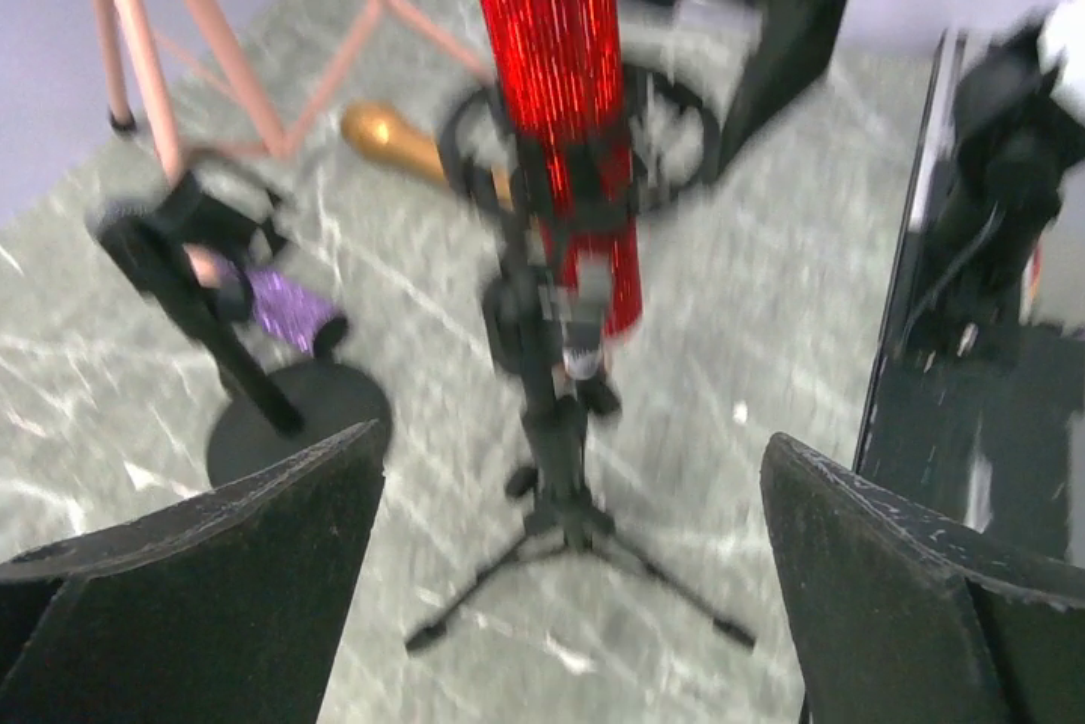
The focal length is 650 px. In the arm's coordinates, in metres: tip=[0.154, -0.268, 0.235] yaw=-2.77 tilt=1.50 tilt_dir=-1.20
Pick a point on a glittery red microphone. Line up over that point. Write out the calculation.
Glittery red microphone: at (553, 36)
Where the gripper would land: (615, 657)
Offset right in the image ≈ -0.004 m
Offset up in the image ≈ 0.110 m
Image right, in the arm's axes = (cos(yaw), sin(yaw)) = (cos(-2.77), sin(-2.77)) = (-0.932, -0.363)
Image up, in the arm's axes = (-sin(yaw), cos(yaw)) = (0.363, -0.932)
Move = offset right · image right + offset up · image up = -0.004 · (-0.932, -0.363) + 0.110 · (0.363, -0.932) = (0.044, -0.101) m
New position = tip + move = (0.154, -0.268) + (0.044, -0.101) = (0.198, -0.369) m
Length of the move = √(0.044² + (-0.101)²) = 0.110 m
Lined up already (within 0.02 m)? 0.110 ≥ 0.02, so no
